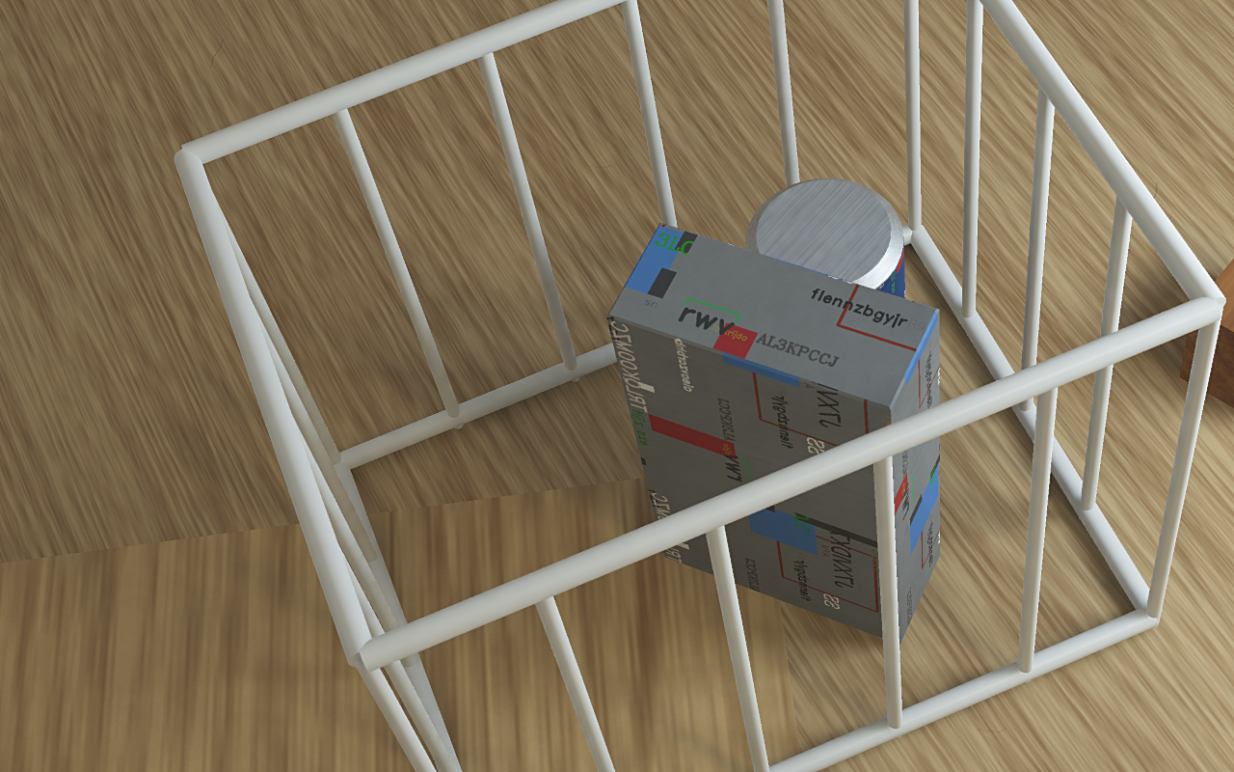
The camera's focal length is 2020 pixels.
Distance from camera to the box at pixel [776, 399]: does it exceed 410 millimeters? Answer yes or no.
yes
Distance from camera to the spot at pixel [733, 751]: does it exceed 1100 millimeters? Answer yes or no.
no
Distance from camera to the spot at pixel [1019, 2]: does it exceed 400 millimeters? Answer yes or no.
yes
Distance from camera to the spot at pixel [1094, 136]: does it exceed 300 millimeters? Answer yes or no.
yes
